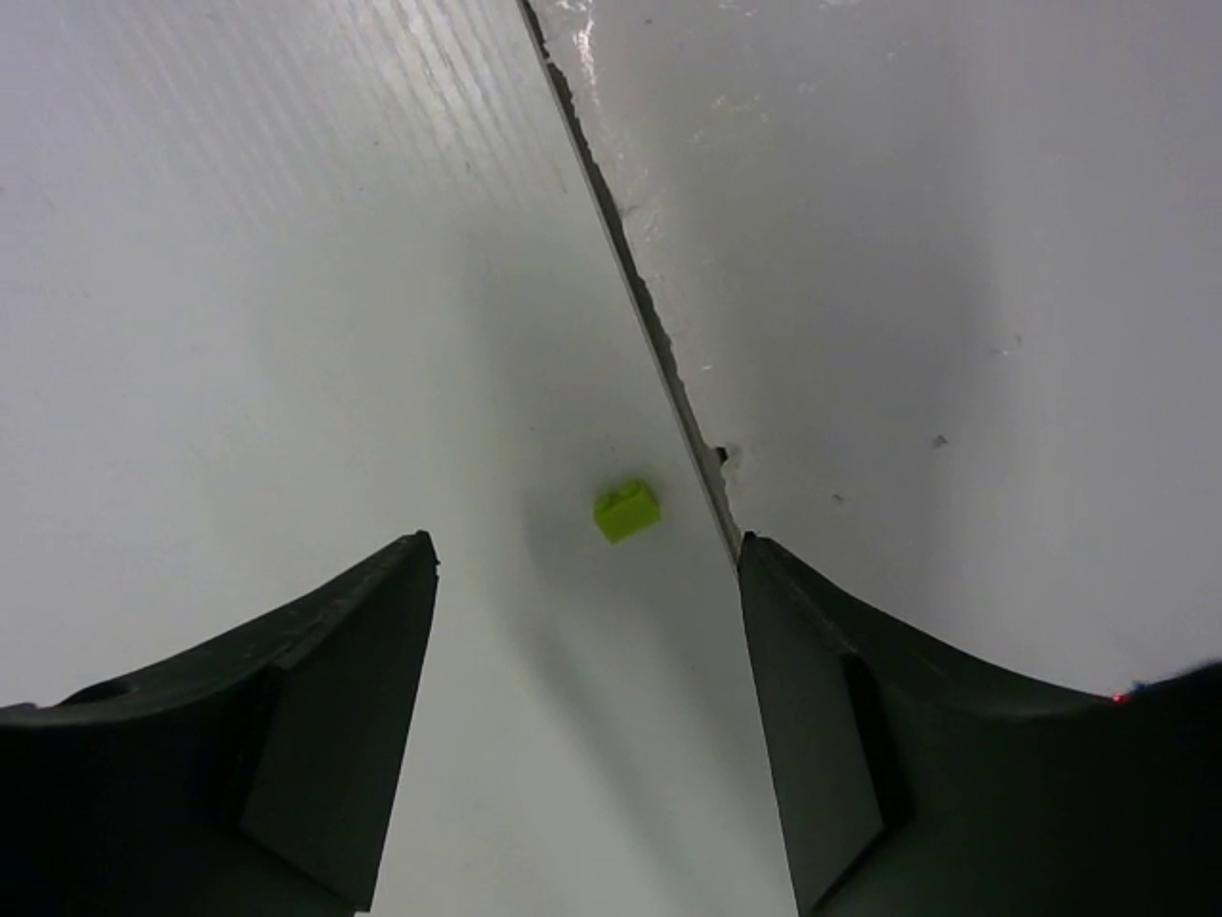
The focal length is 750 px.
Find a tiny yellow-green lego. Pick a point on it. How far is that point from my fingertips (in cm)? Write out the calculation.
Where the fingertips would meet: at (584, 552), depth ≈ 14.9 cm
Tiny yellow-green lego: at (625, 511), depth ≈ 19.9 cm
Ahead = object depth − fingertip depth = 19.9 − 14.9 = 5.0 cm
Right of the fingertips ≈ 0.9 cm
Down from the fingertips ≈ -0.5 cm
Total distance = √(ahead² + right² + down²) = √(5.0² + 0.9² + (-0.5)²) = 5.1 cm
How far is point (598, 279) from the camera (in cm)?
17.8
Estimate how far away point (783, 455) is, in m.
0.192
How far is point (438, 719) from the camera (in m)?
0.236
